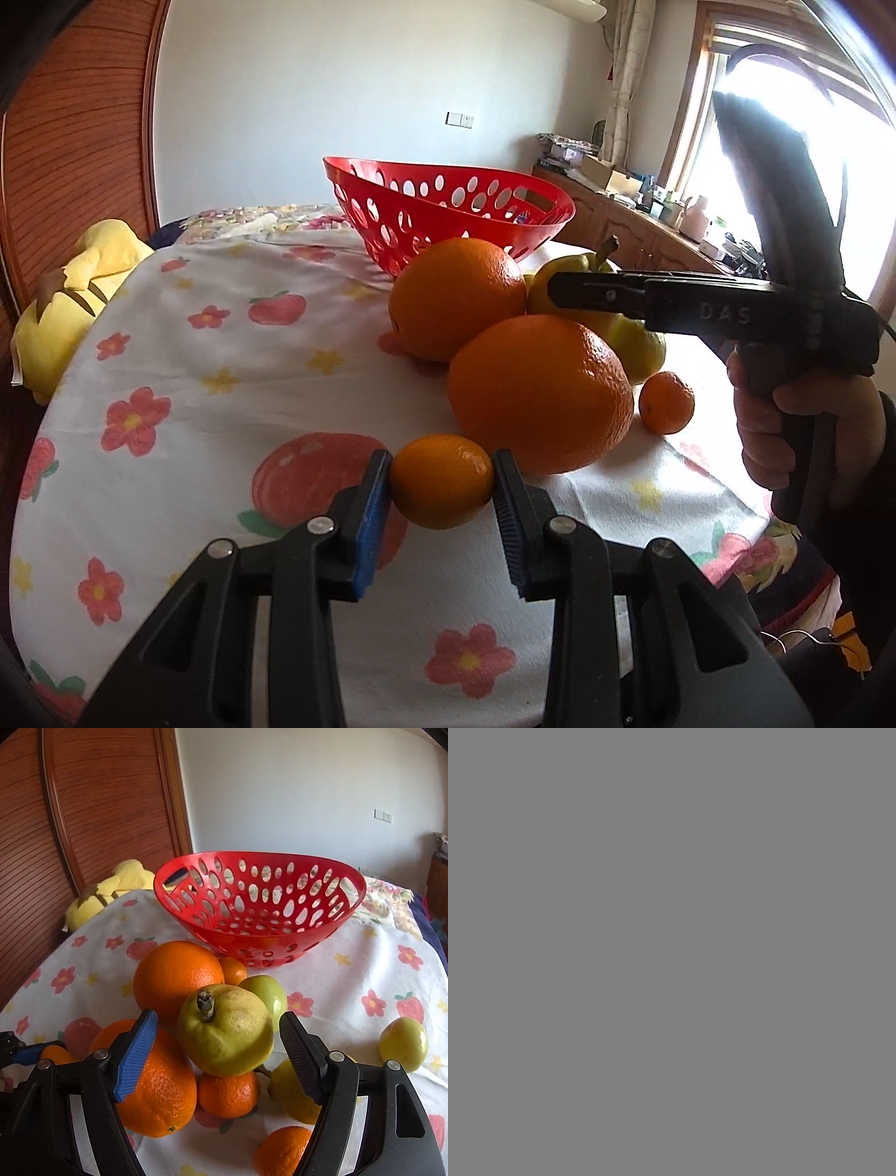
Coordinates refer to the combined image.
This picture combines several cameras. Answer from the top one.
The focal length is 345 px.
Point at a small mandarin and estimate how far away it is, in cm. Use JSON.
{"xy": [442, 482], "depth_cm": 9.8}
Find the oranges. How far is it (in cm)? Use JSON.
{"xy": [540, 392], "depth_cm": 13.3}
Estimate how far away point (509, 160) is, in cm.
193.8
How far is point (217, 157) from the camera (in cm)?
136.7
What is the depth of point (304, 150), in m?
1.55
